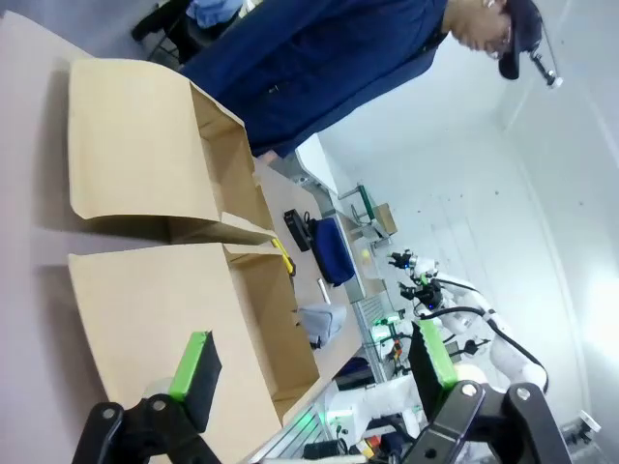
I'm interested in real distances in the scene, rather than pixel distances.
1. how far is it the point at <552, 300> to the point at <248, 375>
3.68m
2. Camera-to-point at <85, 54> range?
0.38m
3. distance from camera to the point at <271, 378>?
0.57m
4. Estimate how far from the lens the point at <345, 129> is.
3.13m
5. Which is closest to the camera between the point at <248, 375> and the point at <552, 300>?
the point at <248, 375>
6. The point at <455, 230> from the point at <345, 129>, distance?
1.52m
